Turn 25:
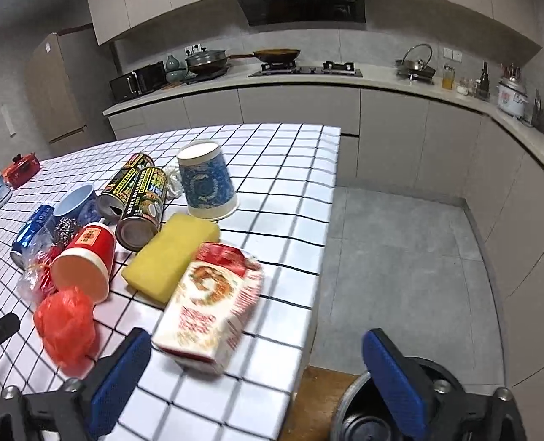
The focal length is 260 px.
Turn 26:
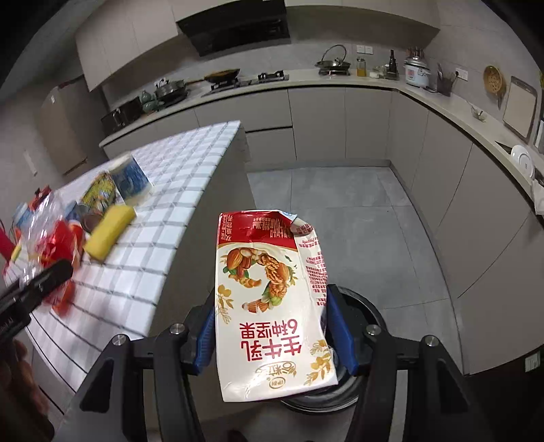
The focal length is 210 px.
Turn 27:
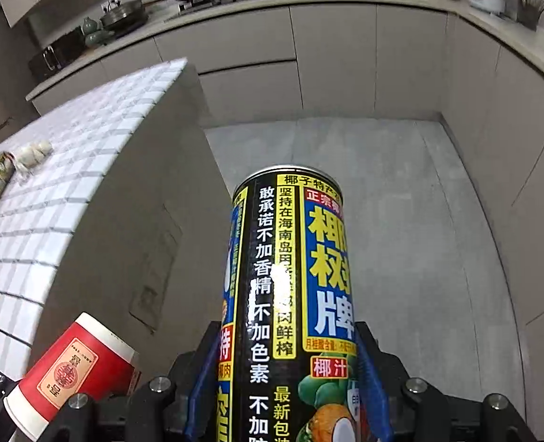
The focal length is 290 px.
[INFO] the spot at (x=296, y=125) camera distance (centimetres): 173.0
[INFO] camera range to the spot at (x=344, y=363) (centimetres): 8.3
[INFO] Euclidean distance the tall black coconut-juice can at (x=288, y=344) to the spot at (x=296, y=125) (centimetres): 177.0
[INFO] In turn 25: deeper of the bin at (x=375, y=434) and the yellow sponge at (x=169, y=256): bin
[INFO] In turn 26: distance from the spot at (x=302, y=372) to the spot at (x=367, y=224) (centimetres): 137.6
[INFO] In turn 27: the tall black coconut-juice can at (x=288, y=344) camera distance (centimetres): 8.1
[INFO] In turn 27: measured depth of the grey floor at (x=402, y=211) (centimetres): 121.2
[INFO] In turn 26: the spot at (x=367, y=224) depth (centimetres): 130.2
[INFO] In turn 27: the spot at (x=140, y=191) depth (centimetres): 37.2
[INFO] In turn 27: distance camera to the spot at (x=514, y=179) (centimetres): 81.9
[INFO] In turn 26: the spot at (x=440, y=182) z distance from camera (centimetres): 90.5
